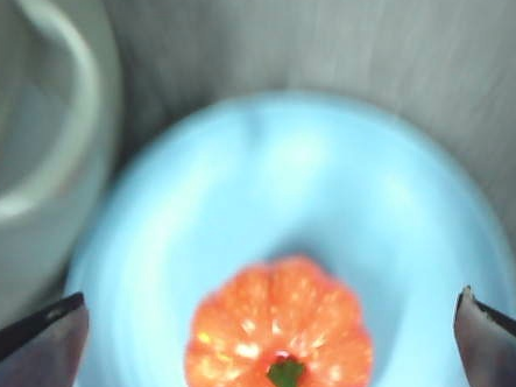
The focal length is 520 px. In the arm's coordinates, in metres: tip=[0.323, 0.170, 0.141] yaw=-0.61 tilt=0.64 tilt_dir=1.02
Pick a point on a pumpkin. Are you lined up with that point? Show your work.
Pumpkin: pixel (278, 358)
Where the gripper would land if lowered straight down: (279, 321)
Error right in the image: about 0.000 m
Error up in the image: about -0.014 m
Image right, in the arm's axes = (cos(yaw), sin(yaw)) = (cos(-0.61), sin(-0.61)) = (0.820, -0.573)
Image up, in the arm's axes = (-sin(yaw), cos(yaw)) = (0.573, 0.820)
Move = error right * image right + error up * image up = 0.000 * (0.820, -0.573) + (-0.014) * (0.573, 0.820) = (-0.008, -0.011) m
Target = tip + move = (0.323, 0.170) + (-0.008, -0.011) = (0.315, 0.159) m
Distance to move = sqrt((-0.008)^2 + (-0.011)^2) = 0.014 m
Lined up (within 0.02 m)? 0.014 < 0.02, so yes
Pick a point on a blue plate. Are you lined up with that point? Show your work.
Blue plate: pixel (262, 177)
Where the gripper would land if lowered straight down: (279, 321)
Error right in the image: about -0.011 m
Error up in the image: about 0.074 m
Image right, in the arm's axes = (cos(yaw), sin(yaw)) = (cos(-0.61), sin(-0.61)) = (0.820, -0.573)
Image up, in the arm's axes = (-sin(yaw), cos(yaw)) = (0.573, 0.820)
Move = error right * image right + error up * image up = -0.011 * (0.820, -0.573) + 0.074 * (0.573, 0.820) = (0.033, 0.067) m
Target = tip + move = (0.323, 0.170) + (0.033, 0.067) = (0.356, 0.237) m
Distance to move = sqrt(0.033^2 + 0.067^2) = 0.075 m
Lined up (within 0.02 m)? 0.075 >= 0.02, so no
